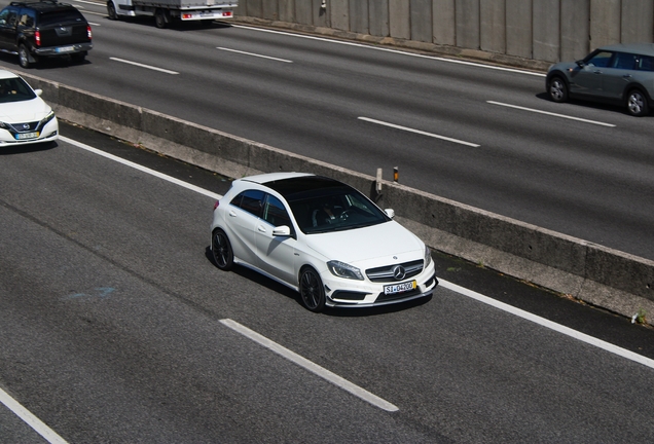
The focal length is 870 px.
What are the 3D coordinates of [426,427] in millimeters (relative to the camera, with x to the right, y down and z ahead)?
(908, 1877, 7977)

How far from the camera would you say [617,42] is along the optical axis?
83.7 feet

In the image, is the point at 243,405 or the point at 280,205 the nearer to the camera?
the point at 243,405

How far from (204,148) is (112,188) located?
7.79 feet

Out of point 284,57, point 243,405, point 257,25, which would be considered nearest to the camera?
point 243,405

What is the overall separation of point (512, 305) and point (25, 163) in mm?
11315

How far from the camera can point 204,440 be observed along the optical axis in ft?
25.2

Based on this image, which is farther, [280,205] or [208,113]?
[208,113]

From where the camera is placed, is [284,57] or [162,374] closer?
[162,374]

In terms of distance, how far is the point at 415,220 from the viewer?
13508 mm

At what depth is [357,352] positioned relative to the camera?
9664mm

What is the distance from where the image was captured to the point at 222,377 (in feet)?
29.4

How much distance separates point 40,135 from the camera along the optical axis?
743 inches

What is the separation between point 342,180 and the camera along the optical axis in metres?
14.5

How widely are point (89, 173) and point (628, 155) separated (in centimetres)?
1103

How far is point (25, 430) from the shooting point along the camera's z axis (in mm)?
7859

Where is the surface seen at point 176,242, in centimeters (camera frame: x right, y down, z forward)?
(-234, 31, 1353)

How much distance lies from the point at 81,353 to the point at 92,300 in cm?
166

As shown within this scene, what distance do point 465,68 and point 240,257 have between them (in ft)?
58.2

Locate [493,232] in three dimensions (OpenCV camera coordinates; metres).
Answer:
(2.36, 0.15, 12.37)

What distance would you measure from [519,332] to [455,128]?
10.8 m

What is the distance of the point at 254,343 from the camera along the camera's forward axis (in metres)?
9.85

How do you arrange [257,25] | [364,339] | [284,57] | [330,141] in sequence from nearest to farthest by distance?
[364,339] → [330,141] → [284,57] → [257,25]
